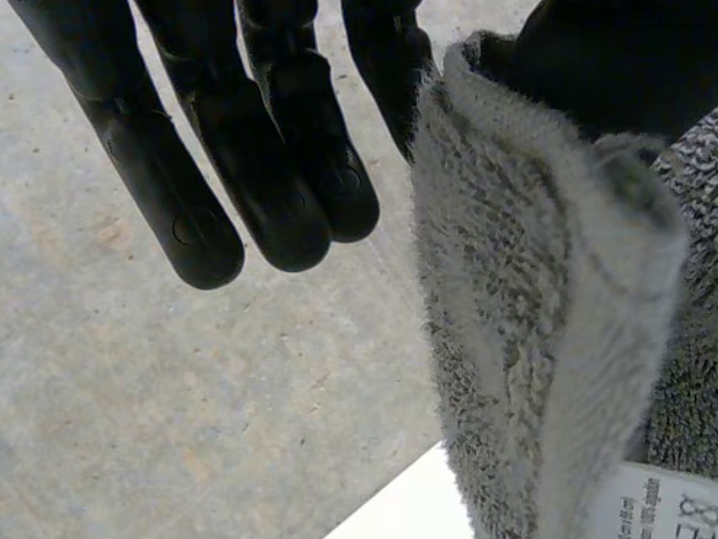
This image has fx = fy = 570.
[request] Can you tell how far the point at column 99, row 214 is from the camera? Report lengths in centimetres.
[reply] 61.0 centimetres.
[request] Can you tell how far the point at column 318, row 347 is from the camera? Report lengths in centimetres.
[reply] 65.3 centimetres.
[request] Can you tell how far the point at column 107, row 420 is from the camera? Report lengths in centimetres.
[reply] 59.0 centimetres.
[request] Can you tell how far the point at column 21, row 530 is from the camera? Report lengths in centimetres.
[reply] 56.0 centimetres.
[request] Can you tell how far the point at column 75, row 410 is from the camera? Report lengths in centimetres.
[reply] 58.3 centimetres.
[request] Can you tell how far the point at column 112, row 516 is from the camera? Report lengths in centimetres.
[reply] 58.2 centimetres.
[request] How far back from the lens is the point at column 93, row 458? Report lengths in centimetres.
[reply] 58.3 centimetres.
